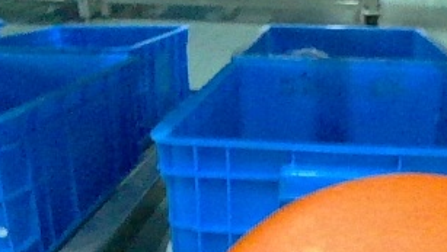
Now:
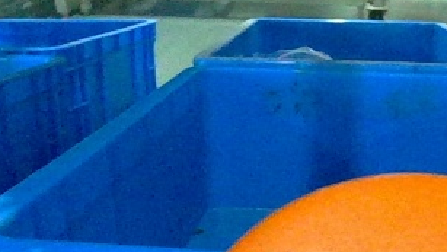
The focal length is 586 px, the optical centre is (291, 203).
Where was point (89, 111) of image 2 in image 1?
[146, 96]
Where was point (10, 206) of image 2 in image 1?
[167, 127]
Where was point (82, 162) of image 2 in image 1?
[190, 112]
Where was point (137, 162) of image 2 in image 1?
[209, 119]
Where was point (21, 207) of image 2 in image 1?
[172, 128]
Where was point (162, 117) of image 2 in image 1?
[219, 93]
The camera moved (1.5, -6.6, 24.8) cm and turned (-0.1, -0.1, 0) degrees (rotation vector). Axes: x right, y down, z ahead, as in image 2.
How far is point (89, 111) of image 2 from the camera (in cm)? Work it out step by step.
In image 1: (146, 96)
Lens distortion: small
With the camera's turn undone = (146, 96) rotated by (0.1, 0.1, 0) degrees = (147, 95)
Parallax in x = 147 - 89 = 58 px
Pixels from centre = 147 - 291 = -144 px
Depth = (focal length · move right - pixels from centre · move ahead) / parallax = (586 · 1.5 - (-144) · 24.8) / 58 = (879 - (-3571.2)) / 58 = 4450.2 / 58 = 76.7 cm
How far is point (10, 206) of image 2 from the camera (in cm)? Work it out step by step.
In image 1: (167, 127)
Lens distortion: small
With the camera's turn undone = (167, 127) rotated by (0.1, 0.1, 0) degrees = (168, 126)
Parallax in x = 168 - 10 = 158 px
Pixels from centre = 168 - 291 = -123 px
Depth = (focal length · move right - pixels from centre · move ahead) / parallax = (586 · 1.5 - (-123) · 24.8) / 158 = (879 - (-3050.4)) / 158 = 3929.4 / 158 = 24.9 cm
